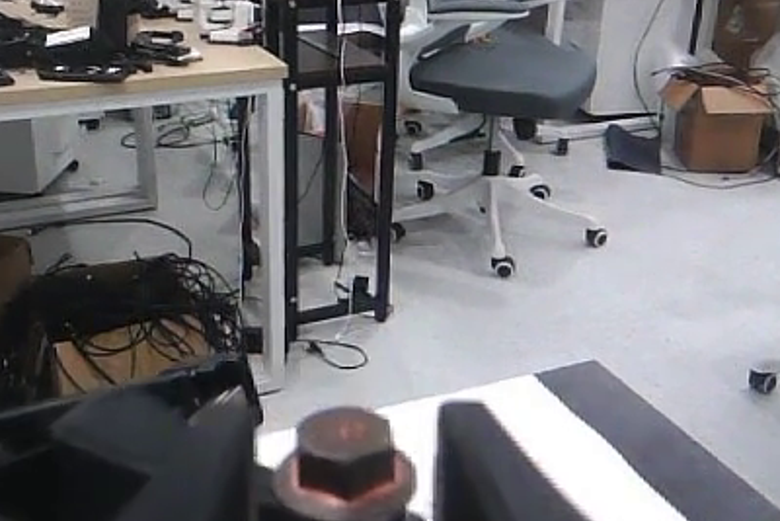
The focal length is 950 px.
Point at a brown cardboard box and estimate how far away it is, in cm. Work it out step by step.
Location: (722, 118)
Opposite edges: (707, 170), (718, 85)
Size in the image = √((718 − 707)² + (170 − 85)²) = 86 px
True size ≈ 28.6 cm
Depth = focal length × true size / size in the image = 950 × 28.6 / 86 = 315.9 cm
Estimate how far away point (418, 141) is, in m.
3.266
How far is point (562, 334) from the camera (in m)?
2.292
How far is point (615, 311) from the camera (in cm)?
239.5
